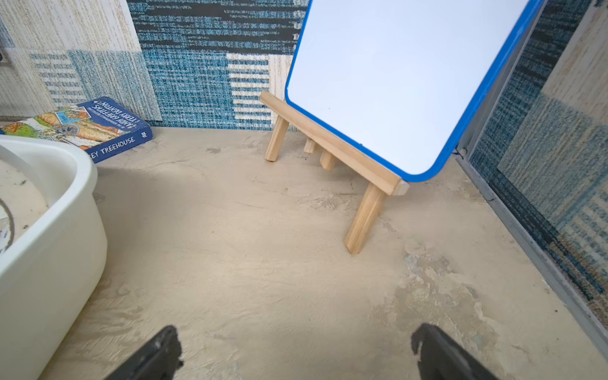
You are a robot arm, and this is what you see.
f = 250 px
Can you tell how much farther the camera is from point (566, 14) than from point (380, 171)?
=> approximately 11cm
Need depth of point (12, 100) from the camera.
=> approximately 47cm
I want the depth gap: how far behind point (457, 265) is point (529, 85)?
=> approximately 11cm
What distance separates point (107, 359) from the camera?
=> approximately 17cm
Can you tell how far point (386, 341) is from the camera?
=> approximately 19cm
